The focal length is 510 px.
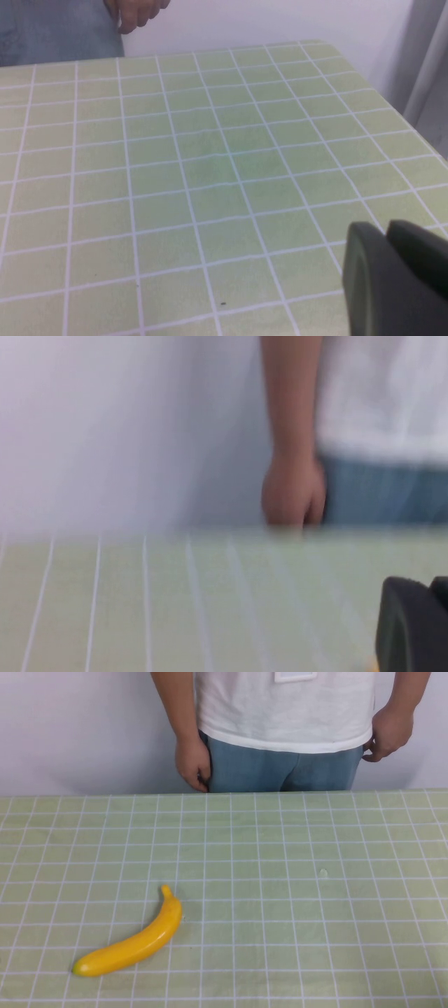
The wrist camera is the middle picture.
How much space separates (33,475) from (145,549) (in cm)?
20.5

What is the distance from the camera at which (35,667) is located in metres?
0.415

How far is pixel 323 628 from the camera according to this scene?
431 mm

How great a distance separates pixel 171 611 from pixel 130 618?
3.7 cm

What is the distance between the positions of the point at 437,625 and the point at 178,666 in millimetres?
345

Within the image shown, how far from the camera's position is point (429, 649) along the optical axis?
7.7cm

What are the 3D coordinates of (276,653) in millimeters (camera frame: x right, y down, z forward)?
(42, 121, 410)

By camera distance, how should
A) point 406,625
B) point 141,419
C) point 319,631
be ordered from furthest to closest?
point 141,419 > point 319,631 > point 406,625

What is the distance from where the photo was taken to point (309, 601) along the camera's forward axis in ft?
1.522

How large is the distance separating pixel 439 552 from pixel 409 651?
1.593 ft

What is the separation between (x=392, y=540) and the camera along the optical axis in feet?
1.798

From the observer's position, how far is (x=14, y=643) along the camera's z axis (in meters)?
0.444

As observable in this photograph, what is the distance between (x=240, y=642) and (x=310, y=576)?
0.362 ft

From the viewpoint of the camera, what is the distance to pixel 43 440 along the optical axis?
0.640m

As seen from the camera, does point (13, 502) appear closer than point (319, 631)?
No

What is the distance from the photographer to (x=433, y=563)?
51.0 cm

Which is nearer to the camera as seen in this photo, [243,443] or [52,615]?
[52,615]

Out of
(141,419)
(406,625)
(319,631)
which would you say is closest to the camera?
(406,625)

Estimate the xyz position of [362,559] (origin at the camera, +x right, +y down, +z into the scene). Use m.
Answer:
(0.141, 0.057, 0.520)

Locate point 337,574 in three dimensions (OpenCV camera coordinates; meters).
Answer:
(0.111, 0.069, 0.498)

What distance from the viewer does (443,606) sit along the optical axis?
96mm

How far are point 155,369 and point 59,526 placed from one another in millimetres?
249

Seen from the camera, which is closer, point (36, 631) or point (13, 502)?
point (36, 631)
